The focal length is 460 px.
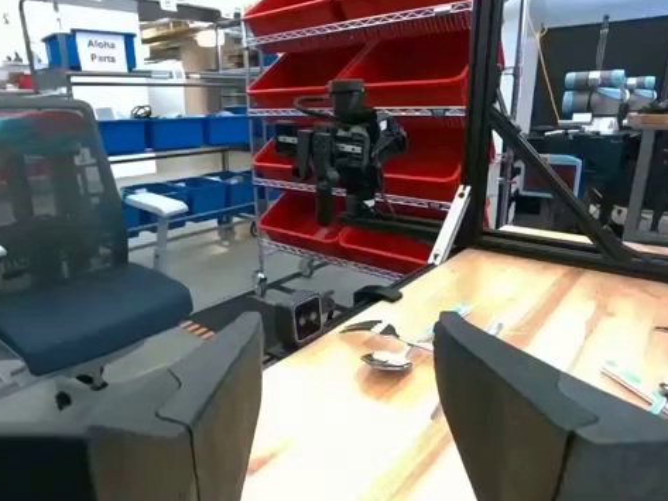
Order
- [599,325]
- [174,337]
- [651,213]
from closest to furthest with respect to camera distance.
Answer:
[599,325], [174,337], [651,213]

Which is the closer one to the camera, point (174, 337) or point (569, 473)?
point (569, 473)

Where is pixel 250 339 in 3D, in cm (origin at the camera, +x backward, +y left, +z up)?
(-8.8, 1.6, -1.7)

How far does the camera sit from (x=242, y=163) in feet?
12.97

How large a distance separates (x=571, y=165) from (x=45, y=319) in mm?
2517

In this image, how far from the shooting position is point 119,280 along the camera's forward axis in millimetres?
1284

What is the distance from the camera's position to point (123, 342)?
107.5 centimetres

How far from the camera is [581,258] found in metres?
0.71

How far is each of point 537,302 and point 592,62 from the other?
4581 millimetres

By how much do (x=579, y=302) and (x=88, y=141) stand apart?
50.33 inches

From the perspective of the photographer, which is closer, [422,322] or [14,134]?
[422,322]

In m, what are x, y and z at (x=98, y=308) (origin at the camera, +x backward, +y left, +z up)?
(-1.098, 0.586, -0.144)

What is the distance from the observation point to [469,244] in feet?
2.67

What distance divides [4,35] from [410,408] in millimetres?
4028

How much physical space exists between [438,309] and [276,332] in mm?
214

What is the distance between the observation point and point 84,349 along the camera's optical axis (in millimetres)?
1002

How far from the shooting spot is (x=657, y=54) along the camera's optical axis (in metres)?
3.88

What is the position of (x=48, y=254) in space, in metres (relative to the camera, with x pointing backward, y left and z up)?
(-1.186, 0.773, -0.012)

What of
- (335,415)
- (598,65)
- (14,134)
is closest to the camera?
(335,415)

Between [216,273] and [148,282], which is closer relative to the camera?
[148,282]

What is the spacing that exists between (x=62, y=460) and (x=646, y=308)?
0.67 m

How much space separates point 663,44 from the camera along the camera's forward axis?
3851 millimetres

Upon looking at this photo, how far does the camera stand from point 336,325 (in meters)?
0.53
